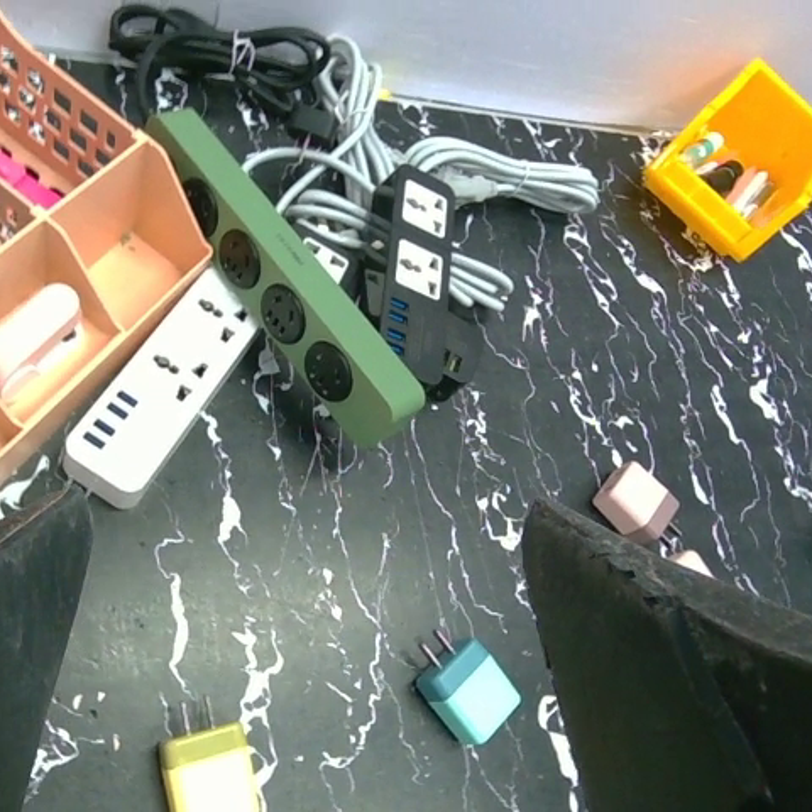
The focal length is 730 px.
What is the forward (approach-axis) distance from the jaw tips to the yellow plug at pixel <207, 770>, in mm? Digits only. 11
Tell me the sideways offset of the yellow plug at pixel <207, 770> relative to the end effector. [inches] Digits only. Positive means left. 1.9
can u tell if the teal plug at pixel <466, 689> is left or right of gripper right
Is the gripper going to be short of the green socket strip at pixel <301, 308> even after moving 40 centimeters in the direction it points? No
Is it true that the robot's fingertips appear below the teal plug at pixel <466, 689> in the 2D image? No
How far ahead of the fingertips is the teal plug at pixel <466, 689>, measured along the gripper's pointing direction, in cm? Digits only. 6.2
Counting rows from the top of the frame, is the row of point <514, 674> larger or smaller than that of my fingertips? Larger
